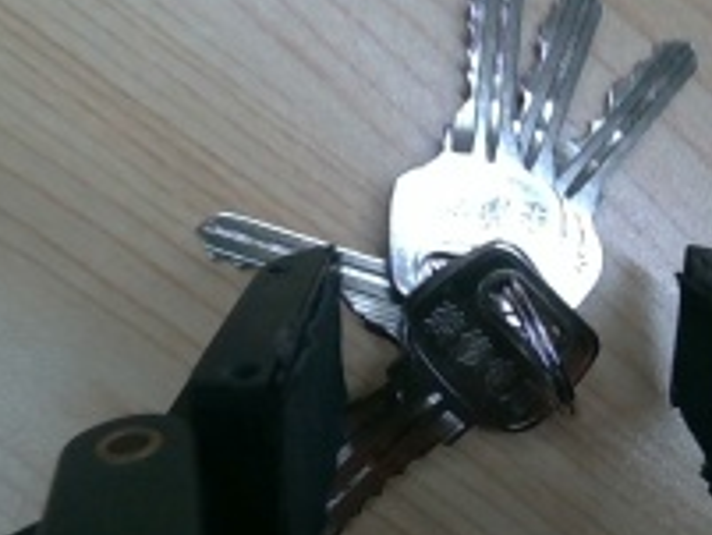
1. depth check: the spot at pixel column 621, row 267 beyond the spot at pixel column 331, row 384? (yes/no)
Yes.
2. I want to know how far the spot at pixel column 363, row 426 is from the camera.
11 cm.
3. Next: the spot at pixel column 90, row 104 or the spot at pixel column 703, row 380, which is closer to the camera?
The spot at pixel column 703, row 380.
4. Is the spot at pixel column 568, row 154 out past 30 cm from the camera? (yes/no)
No.
